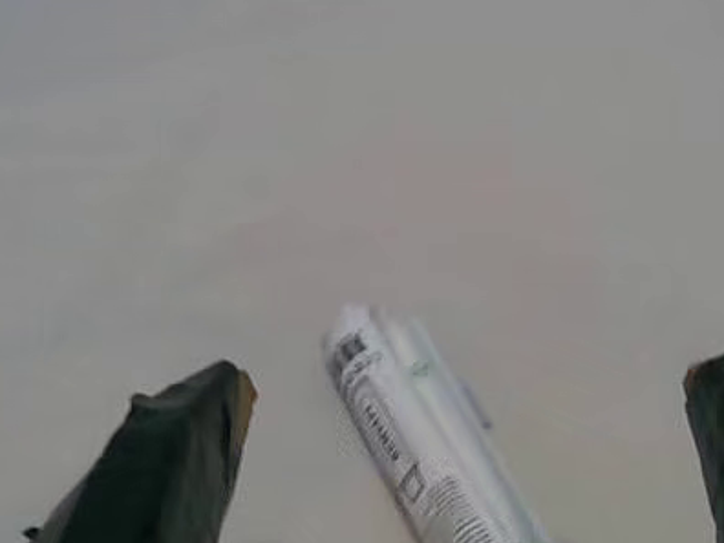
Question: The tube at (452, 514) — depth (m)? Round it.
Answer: ~0.18 m

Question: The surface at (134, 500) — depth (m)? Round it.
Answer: ~0.07 m

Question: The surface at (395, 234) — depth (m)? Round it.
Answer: ~0.28 m

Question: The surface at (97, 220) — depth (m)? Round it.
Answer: ~0.29 m

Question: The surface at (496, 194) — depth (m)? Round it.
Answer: ~0.30 m

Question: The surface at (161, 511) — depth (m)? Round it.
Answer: ~0.07 m

